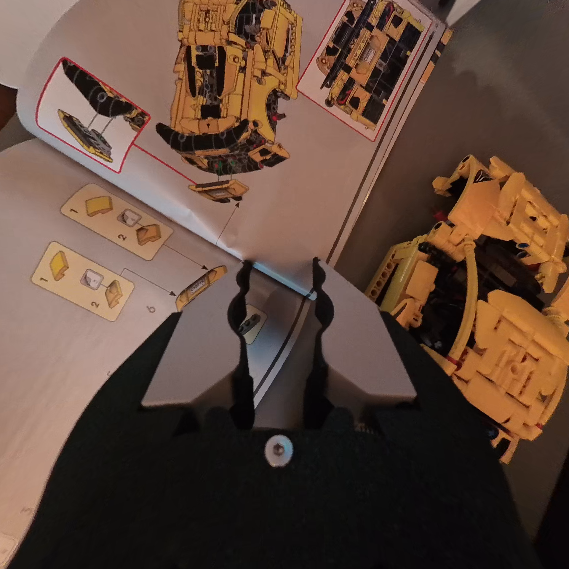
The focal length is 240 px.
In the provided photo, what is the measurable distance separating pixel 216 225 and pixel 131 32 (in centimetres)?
11.3

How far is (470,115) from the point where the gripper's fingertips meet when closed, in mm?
212

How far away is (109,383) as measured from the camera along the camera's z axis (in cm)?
6.7

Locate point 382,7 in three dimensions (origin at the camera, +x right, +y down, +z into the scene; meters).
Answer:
(0.078, -0.220, 0.190)

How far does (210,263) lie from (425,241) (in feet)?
0.446

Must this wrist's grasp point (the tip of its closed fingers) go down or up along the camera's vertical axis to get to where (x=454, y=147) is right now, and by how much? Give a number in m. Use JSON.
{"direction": "up", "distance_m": 0.101}

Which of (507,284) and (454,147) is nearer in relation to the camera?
(507,284)

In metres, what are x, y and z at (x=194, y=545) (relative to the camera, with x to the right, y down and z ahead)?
(-0.014, 0.042, 0.038)

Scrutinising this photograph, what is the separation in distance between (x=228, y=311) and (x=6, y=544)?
0.190 metres

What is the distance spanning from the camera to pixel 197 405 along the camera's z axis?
62mm

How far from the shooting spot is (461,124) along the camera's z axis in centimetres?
20.2

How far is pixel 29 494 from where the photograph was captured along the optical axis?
0.134 metres

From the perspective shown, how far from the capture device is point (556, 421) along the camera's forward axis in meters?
0.214

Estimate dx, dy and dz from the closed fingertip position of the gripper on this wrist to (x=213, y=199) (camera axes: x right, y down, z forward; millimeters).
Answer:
(-43, -38, -7)

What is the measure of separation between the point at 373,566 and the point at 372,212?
0.186m

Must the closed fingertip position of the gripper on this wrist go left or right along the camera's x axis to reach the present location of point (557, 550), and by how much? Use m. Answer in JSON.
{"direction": "right", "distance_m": 0.225}

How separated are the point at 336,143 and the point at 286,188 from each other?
0.177ft

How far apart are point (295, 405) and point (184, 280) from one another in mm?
114

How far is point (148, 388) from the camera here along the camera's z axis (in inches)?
2.58

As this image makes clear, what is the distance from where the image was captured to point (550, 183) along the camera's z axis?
219 millimetres

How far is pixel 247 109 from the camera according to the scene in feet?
0.519

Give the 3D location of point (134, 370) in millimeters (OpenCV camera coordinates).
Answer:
(-44, 25, 70)

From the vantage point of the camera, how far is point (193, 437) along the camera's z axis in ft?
0.169

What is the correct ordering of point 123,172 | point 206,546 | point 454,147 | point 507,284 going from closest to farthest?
point 206,546 → point 123,172 → point 507,284 → point 454,147

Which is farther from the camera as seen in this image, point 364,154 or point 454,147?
point 454,147

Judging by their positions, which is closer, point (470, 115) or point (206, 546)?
point (206, 546)

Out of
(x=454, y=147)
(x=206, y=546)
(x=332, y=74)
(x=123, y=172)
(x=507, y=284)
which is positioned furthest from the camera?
(x=454, y=147)
